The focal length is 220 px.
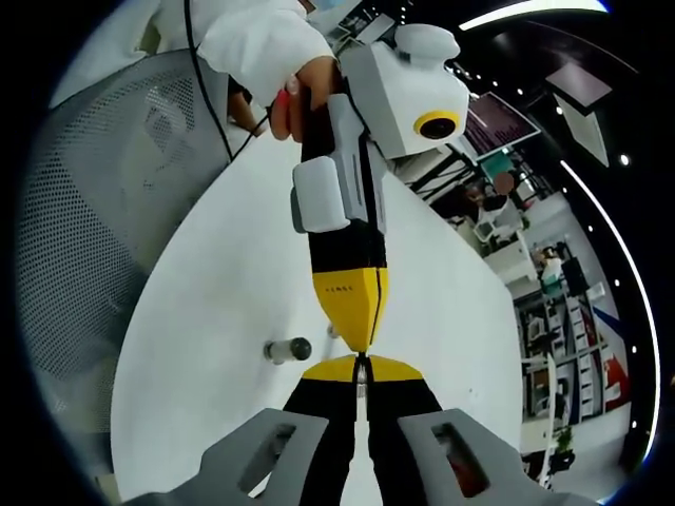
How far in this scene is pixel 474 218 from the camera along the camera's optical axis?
2170mm

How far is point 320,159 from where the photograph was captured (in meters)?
0.085

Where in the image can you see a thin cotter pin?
(361, 389)

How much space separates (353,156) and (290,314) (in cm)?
18.7

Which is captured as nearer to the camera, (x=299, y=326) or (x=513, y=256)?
(x=299, y=326)

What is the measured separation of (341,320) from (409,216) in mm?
439

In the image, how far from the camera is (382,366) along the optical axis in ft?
0.312

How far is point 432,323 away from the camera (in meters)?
0.387

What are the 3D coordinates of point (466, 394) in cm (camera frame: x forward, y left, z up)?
(36.6, -24.6, -29.2)

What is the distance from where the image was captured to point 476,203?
2.111m

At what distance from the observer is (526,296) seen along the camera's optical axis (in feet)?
9.710

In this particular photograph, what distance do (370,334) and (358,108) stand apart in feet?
0.382

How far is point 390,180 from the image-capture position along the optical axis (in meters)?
0.519

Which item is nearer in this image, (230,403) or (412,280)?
(230,403)

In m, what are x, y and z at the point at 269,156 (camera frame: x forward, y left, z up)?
(0.310, 0.129, 0.160)

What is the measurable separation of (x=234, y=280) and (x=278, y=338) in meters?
0.076

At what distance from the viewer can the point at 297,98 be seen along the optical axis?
11.2cm

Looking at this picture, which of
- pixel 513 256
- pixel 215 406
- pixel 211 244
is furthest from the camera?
pixel 513 256
